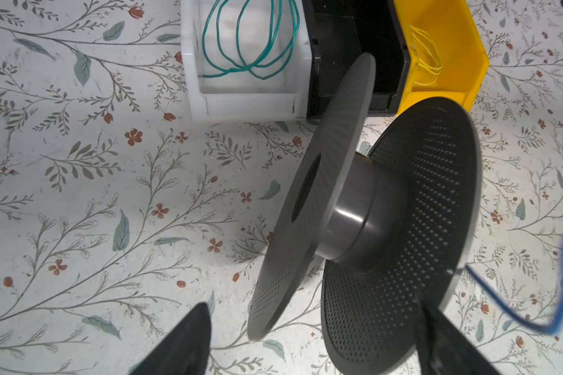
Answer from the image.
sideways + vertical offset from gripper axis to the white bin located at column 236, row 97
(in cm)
left: 7.4 / up: 2.1
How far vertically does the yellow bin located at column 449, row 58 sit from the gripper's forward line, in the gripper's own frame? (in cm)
up: 3.8
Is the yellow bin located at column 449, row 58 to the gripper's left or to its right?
right
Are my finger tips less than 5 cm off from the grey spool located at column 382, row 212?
no
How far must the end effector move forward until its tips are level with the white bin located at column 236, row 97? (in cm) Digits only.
21.4
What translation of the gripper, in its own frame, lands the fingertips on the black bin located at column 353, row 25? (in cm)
right: 6.8 / up: 7.9 / forward: 39.0
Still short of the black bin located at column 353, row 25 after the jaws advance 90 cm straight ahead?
no
